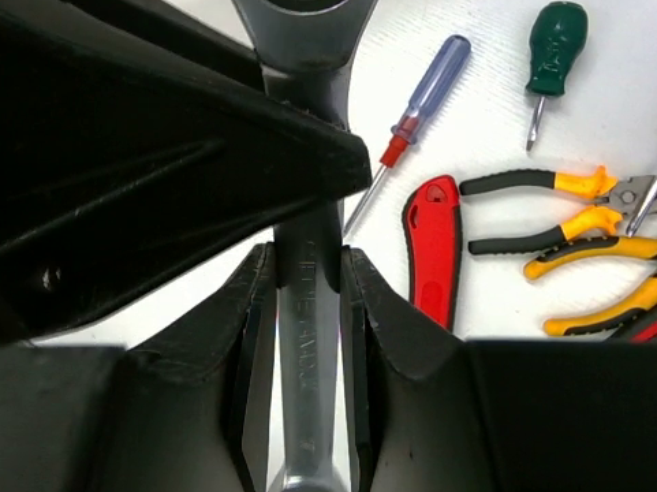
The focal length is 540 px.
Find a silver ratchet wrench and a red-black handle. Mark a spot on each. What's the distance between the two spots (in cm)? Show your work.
Silver ratchet wrench: pixel (305, 28), depth ≈ 11.1 cm
Red-black handle: pixel (432, 215), depth ≈ 35.7 cm
Difference in the image plane ≈ 9.9 cm
Depth difference = 35.7 − 11.1 = 24.6 cm
Straight-line distance = √(difference in the image plane² + depth difference²) = √(9.9² + 24.6²) = 26.5 cm
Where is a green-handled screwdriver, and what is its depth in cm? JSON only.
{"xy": [560, 30], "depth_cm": 33.4}
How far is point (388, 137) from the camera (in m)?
0.389
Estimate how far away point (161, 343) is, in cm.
8.0
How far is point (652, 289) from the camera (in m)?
0.323
